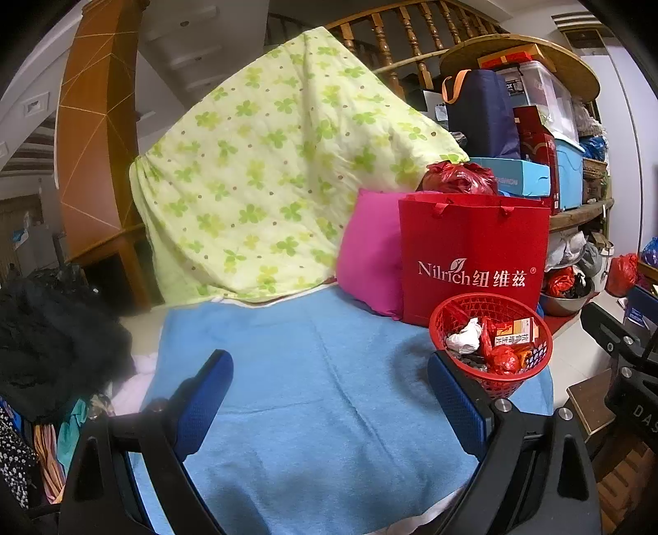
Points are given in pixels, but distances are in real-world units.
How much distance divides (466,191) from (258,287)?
0.84 metres

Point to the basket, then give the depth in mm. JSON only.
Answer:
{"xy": [506, 381], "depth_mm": 267}

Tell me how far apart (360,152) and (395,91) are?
31.88 inches

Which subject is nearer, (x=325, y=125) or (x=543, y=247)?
(x=543, y=247)

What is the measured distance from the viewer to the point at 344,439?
0.37 m

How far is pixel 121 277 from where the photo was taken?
86.5 centimetres

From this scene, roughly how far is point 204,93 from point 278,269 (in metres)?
3.70

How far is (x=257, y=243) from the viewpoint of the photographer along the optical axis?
1.12 metres

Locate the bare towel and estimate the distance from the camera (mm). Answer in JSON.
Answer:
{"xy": [309, 371], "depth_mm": 559}

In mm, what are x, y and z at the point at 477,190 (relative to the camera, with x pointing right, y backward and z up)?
(389, -547, 240)

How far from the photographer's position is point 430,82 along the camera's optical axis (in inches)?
47.85

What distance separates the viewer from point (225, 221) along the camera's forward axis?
1.08m

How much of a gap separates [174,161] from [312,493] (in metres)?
1.34

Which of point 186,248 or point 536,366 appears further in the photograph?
point 186,248

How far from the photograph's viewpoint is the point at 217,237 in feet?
3.48

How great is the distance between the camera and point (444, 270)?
19.79 inches

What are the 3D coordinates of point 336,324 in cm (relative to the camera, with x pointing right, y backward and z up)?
(2.2, -72.7, -12.3)

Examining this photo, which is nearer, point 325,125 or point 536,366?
point 536,366

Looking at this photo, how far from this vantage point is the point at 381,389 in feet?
1.53
